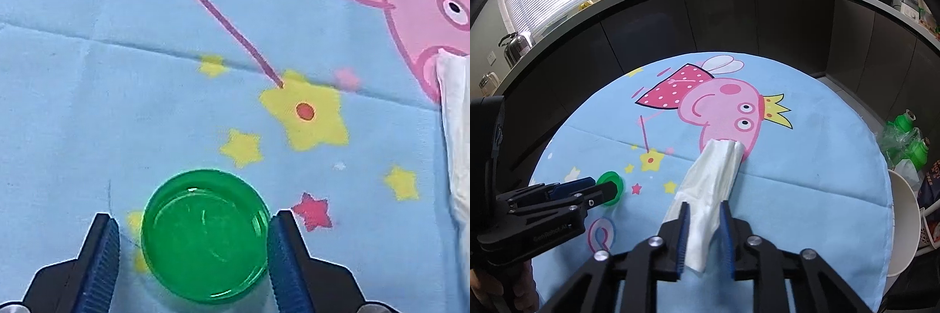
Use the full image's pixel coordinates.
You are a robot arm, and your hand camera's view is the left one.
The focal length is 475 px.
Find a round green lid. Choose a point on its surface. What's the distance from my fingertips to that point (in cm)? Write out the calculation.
Where the fingertips would meet: pixel (195, 238), depth ≈ 13.1 cm
Round green lid: pixel (207, 246), depth ≈ 12.9 cm
Ahead = object depth − fingertip depth = 12.9 − 13.1 = -0.2 cm
Right of the fingertips ≈ 0.3 cm
Down from the fingertips ≈ 0.2 cm
Distance = √(ahead² + right² + down²) = √((-0.2)² + 0.3² + 0.2²) = 0.4 cm
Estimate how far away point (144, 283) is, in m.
0.125
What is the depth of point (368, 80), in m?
0.172
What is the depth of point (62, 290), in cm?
8.8
